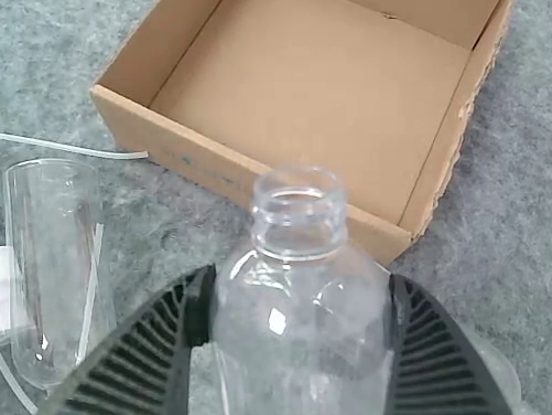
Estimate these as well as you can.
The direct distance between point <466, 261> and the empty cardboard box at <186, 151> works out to 15.0 cm.
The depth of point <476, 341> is 23.4 cm.
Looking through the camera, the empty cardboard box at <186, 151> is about 23.2 cm away.
